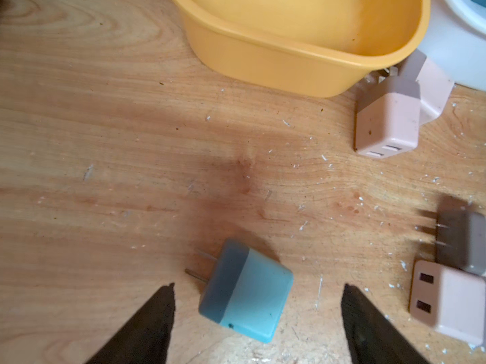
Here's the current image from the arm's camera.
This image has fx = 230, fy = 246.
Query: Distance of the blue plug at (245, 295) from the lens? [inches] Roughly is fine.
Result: 5 inches.
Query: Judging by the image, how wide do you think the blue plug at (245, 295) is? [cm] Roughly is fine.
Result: 4 centimeters.
